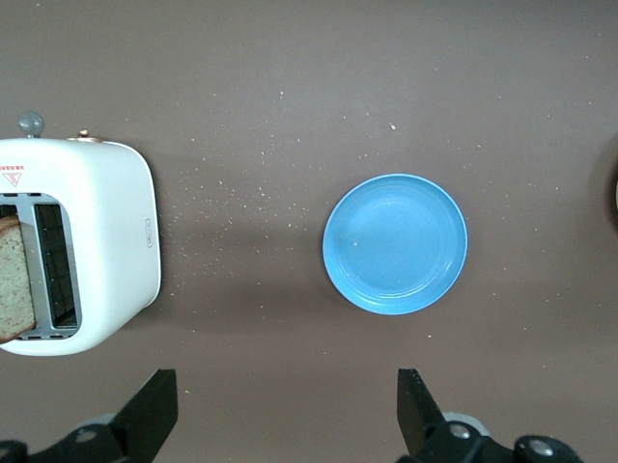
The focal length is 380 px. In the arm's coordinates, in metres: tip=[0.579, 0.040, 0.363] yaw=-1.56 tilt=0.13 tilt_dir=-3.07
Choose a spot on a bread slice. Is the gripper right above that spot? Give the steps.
Bread slice: at (15, 299)
Going straight down, the gripper lands at: (302, 223)
Gap right in the image ~ -0.271 m
Gap up in the image ~ -0.033 m
Image right, in the arm's axes = (cos(yaw), sin(yaw)) = (cos(-1.56), sin(-1.56)) = (0.011, -1.000)
Image up, in the arm's axes = (-sin(yaw), cos(yaw)) = (1.000, 0.011)
Move = gap right * image right + gap up * image up = -0.271 * (0.011, -1.000) + (-0.033) * (1.000, 0.011) = (-0.036, 0.271) m
New position = tip + move = (0.579, 0.040) + (-0.036, 0.271) = (0.543, 0.311) m
Length of the move = sqrt((-0.036)**2 + 0.271**2) = 0.273 m
Lined up (within 0.02 m)? 0.273 >= 0.02, so no
